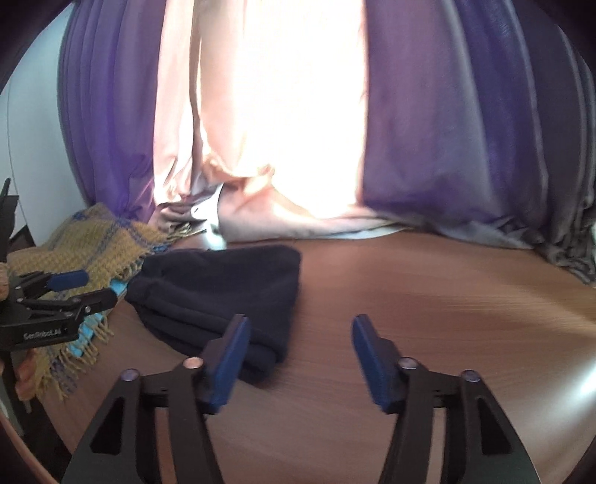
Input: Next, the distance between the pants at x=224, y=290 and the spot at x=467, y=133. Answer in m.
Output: about 0.453 m
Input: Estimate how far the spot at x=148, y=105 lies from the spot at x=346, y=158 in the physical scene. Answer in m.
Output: about 0.472 m
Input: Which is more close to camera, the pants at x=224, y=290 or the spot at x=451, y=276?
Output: the pants at x=224, y=290
